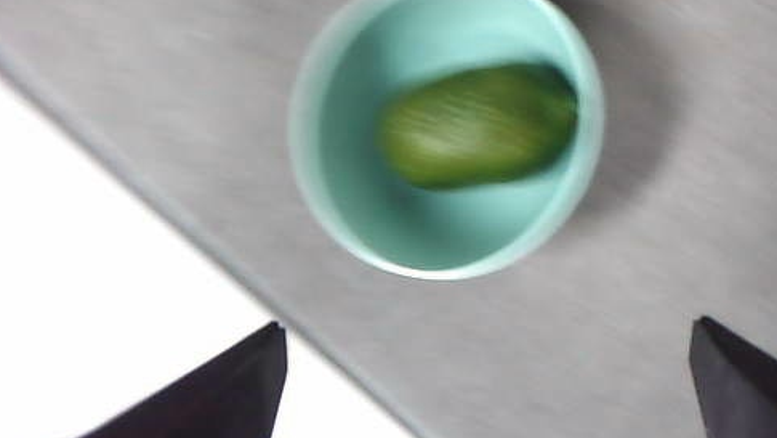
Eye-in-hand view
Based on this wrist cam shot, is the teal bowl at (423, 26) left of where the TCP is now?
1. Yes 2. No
1
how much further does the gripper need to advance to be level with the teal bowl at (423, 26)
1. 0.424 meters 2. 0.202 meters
2
